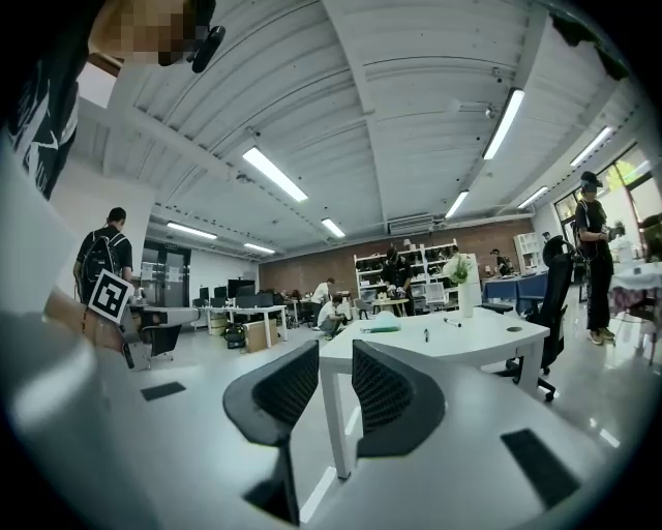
<question>At what distance from the camera does the pen at (426, 334) appear, in m? Return JSON.</question>
<answer>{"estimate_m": 0.54}</answer>
<question>Give me the difference in range between point (320, 140) and point (326, 399), the first being farther. Answer in m. Return JSON.</question>
<answer>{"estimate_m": 1.28}</answer>
<question>What is the distance between the camera and point (400, 154), in m? Return JSON.</question>
<answer>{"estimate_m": 2.03}</answer>
<question>Kindly provide the distance between point (400, 154) and the pen at (426, 334). Answer in m. Return JSON.</question>
<answer>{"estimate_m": 2.58}</answer>
<question>Which one's further back, point (246, 358) or point (264, 233)? Return JSON.</question>
<answer>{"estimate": "point (264, 233)"}</answer>
